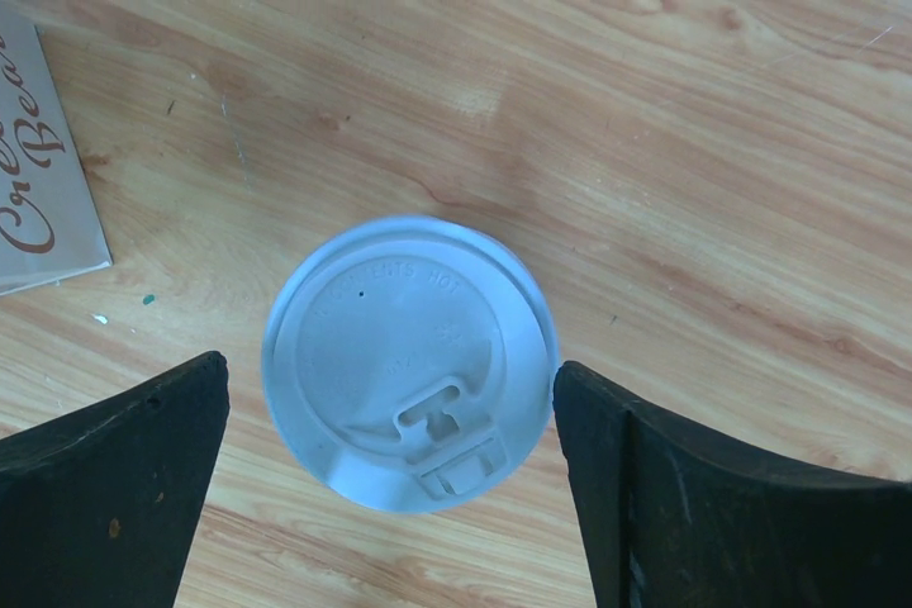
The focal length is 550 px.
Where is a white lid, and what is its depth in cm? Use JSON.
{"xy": [411, 342], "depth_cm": 14.7}
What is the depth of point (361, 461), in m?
0.149
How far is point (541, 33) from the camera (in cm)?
23.8
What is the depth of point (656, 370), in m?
0.258
